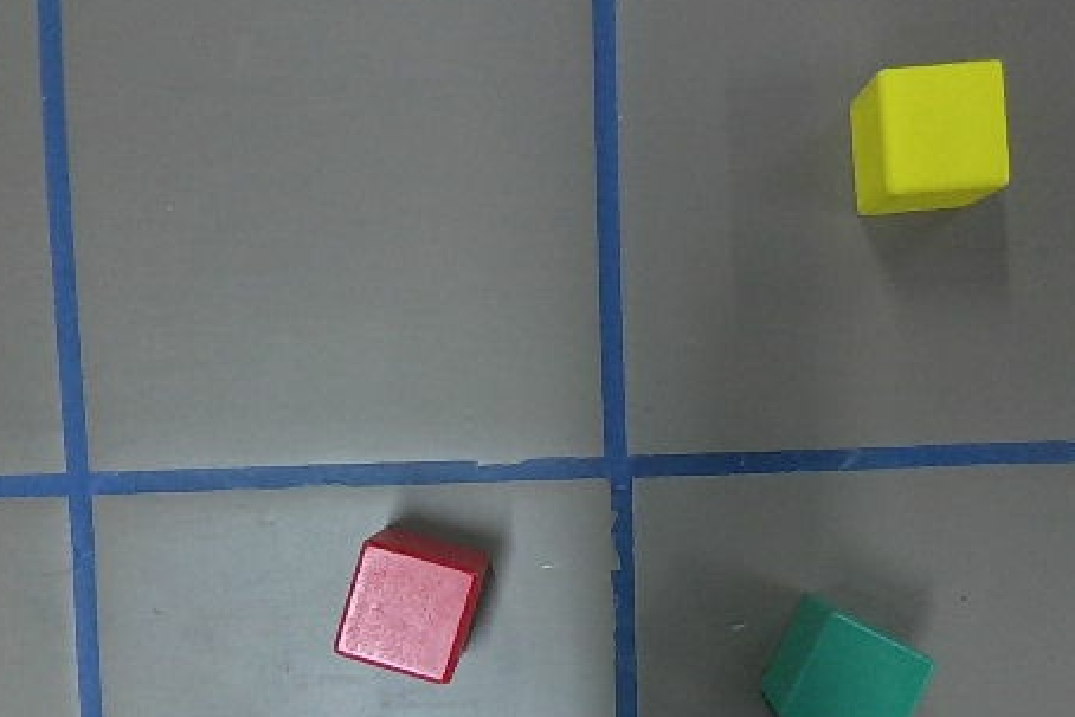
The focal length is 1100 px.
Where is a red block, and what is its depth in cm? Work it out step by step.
Pixel: (413, 599)
Opposite edges: (394, 668), (430, 540)
Apparent size = sqrt((430 - 394)^2 + (668 - 540)^2) = 133 px
True size ≈ 5.5 cm
Distance = focal length * true size / apparent size = 1100 * 5.5 / 133 = 45.5 cm
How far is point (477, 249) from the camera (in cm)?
48.1
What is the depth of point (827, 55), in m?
0.478
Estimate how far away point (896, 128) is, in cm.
43.1
